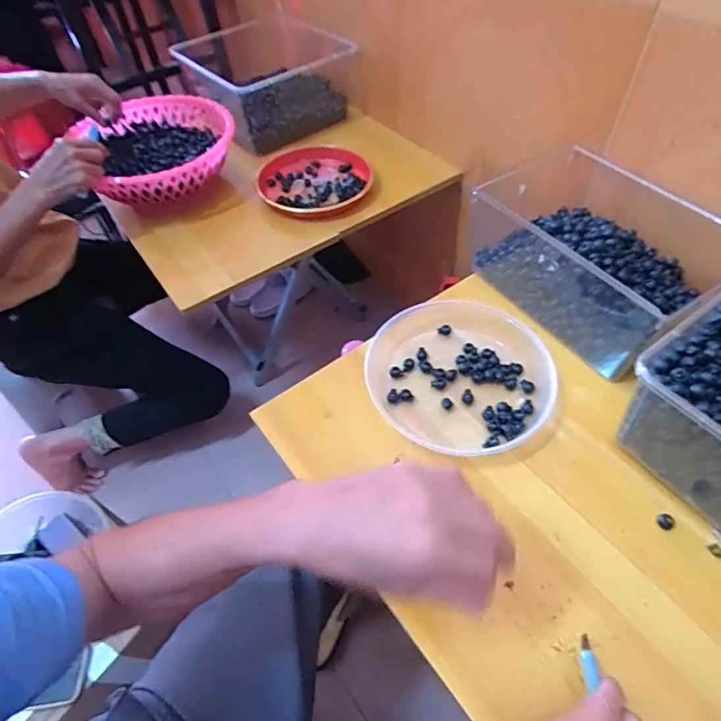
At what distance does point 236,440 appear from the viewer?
1.151 metres

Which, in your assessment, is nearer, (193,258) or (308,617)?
(308,617)

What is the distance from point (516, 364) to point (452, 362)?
0.083m

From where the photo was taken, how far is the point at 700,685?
39.1 centimetres

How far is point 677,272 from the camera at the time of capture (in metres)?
0.642

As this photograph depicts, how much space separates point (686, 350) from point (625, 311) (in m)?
0.144

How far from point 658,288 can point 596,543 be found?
1.123ft

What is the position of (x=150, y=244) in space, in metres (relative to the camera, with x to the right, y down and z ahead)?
(-0.377, -0.209, 0.846)

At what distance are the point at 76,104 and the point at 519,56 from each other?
2.857 ft

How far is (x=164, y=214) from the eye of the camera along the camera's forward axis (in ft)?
2.946

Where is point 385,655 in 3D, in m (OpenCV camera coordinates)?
(0.045, 0.538, 0.858)

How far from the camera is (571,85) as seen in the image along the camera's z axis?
38.29 inches

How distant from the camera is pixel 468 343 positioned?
0.642m

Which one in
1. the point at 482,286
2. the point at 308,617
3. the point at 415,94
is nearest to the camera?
the point at 308,617

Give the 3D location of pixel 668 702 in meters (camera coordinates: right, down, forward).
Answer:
(0.254, 0.281, 0.387)

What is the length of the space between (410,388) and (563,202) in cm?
40.5

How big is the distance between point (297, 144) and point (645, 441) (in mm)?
860

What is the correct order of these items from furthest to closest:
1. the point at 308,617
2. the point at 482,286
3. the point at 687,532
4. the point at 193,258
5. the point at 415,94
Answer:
the point at 415,94 → the point at 193,258 → the point at 482,286 → the point at 308,617 → the point at 687,532

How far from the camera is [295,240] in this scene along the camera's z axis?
830 millimetres

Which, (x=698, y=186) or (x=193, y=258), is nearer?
(x=698, y=186)

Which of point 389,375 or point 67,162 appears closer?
point 389,375

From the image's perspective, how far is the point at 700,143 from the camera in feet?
1.968

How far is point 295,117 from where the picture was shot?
3.389 ft
